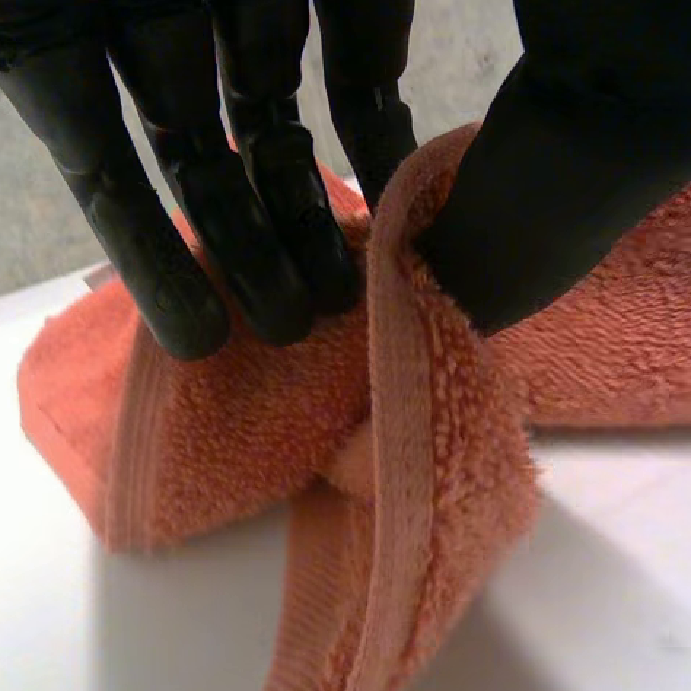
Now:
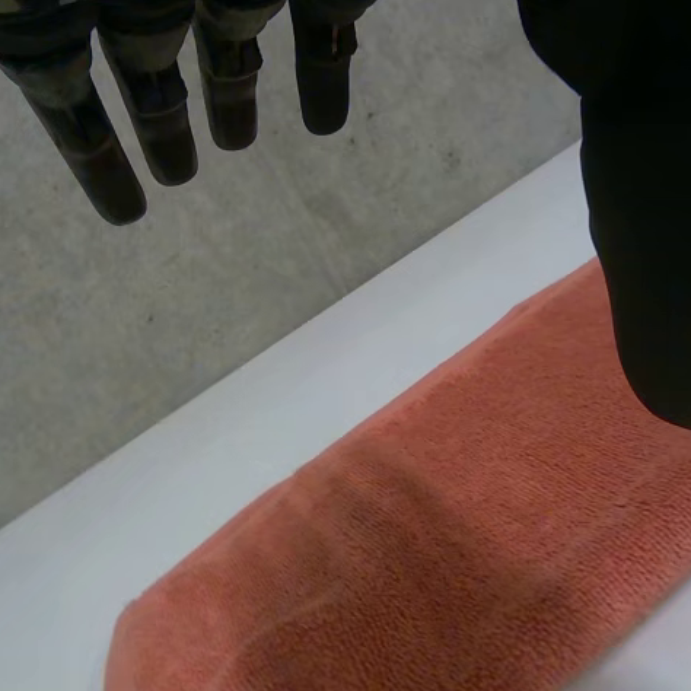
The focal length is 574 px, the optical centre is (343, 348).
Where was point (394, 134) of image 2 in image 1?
[430, 15]
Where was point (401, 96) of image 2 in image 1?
out of view
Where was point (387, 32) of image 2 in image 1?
out of view
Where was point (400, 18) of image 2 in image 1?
out of view
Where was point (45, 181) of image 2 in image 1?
out of view
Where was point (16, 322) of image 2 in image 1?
out of view
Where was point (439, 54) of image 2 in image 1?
out of view
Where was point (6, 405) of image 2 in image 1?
out of view
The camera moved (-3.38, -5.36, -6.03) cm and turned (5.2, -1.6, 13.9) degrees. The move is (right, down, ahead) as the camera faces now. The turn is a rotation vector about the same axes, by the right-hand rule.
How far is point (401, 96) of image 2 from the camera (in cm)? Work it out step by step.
Match in image 1: out of view, so can't triangulate
Depth ≈ 69.3 cm
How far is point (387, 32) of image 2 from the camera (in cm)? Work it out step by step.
Match in image 1: out of view, so can't triangulate
Depth ≈ 67.5 cm
